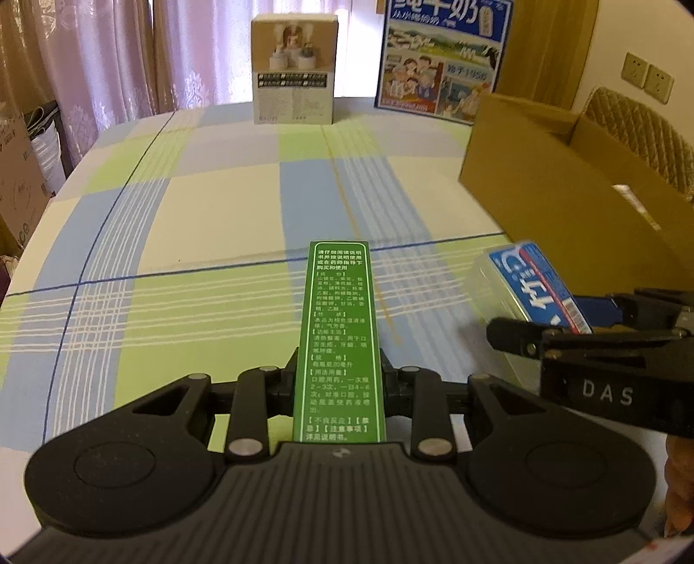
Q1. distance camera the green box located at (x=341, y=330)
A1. 0.121 m

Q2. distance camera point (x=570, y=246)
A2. 0.242 m

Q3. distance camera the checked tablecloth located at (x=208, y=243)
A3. 0.296 m

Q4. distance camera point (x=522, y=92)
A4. 0.678 m

